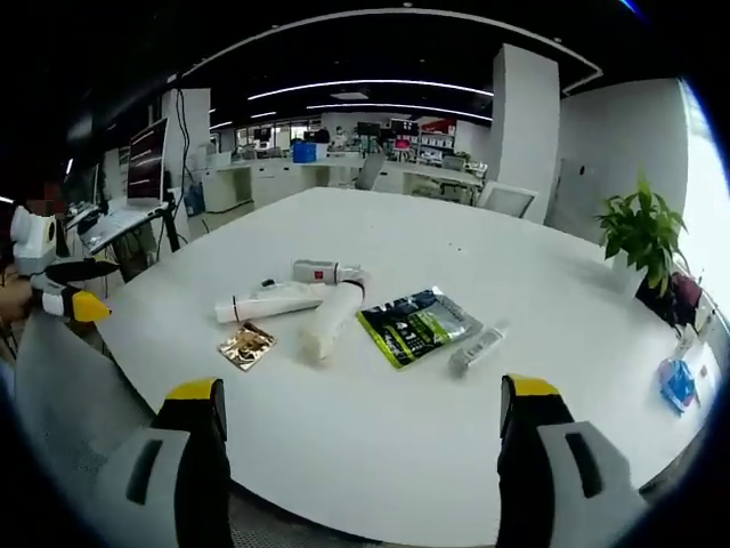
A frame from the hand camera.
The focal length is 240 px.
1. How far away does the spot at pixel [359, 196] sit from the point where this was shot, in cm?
101.7 cm.
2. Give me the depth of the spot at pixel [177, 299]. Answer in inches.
13.5 in.
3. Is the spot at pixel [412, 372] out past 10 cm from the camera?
Yes.
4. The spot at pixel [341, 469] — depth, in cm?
15.9 cm.
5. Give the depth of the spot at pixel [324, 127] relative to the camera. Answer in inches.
209.5 in.
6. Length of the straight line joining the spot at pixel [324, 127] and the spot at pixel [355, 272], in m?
6.254 m.
